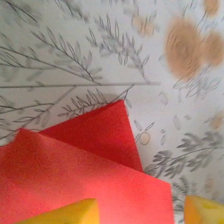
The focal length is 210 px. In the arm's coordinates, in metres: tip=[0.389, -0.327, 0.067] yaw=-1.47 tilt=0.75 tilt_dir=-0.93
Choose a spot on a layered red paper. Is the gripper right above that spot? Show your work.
Layered red paper: at (70, 178)
Spot straight below the gripper: (93, 180)
Gap right in the image ≈ -0.015 m
Gap up in the image ≈ 0.004 m
Image right, in the arm's axes = (cos(yaw), sin(yaw)) = (cos(-1.47), sin(-1.47)) = (0.101, -0.995)
Image up, in the arm's axes = (-sin(yaw), cos(yaw)) = (0.995, 0.101)
Move = gap right × image right + gap up × image up = -0.015 × (0.101, -0.995) + 0.004 × (0.995, 0.101) = (0.002, 0.015) m
Target = tip + move = (0.389, -0.327) + (0.002, 0.015) = (0.391, -0.312) m
Distance to move = √(0.002² + 0.015²) = 0.015 m
Lined up (within 0.02 m)? 0.015 < 0.02, so yes
